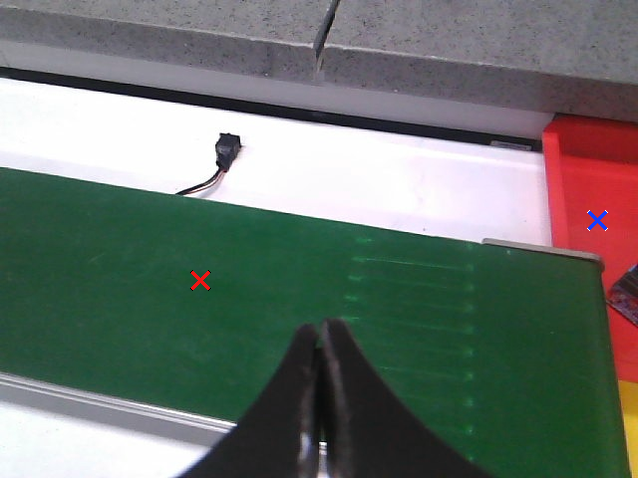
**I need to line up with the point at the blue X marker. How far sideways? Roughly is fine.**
24 cm to the right

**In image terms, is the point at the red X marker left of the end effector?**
Yes

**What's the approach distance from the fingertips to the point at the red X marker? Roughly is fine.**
19 cm

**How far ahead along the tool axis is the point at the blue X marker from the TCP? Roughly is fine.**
31 cm

